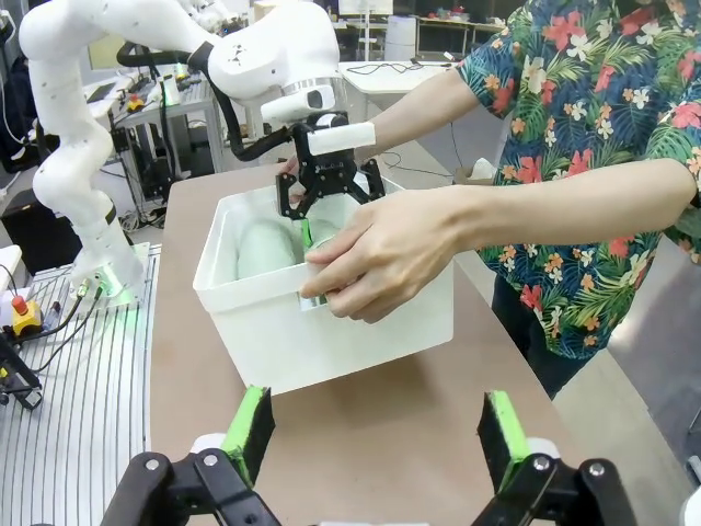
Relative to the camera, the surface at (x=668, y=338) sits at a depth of 172 centimetres.
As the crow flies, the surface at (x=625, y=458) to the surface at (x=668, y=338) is 90 centimetres.
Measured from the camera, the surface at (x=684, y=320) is 181 centimetres away.
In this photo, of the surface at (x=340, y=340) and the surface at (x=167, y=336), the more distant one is the surface at (x=167, y=336).
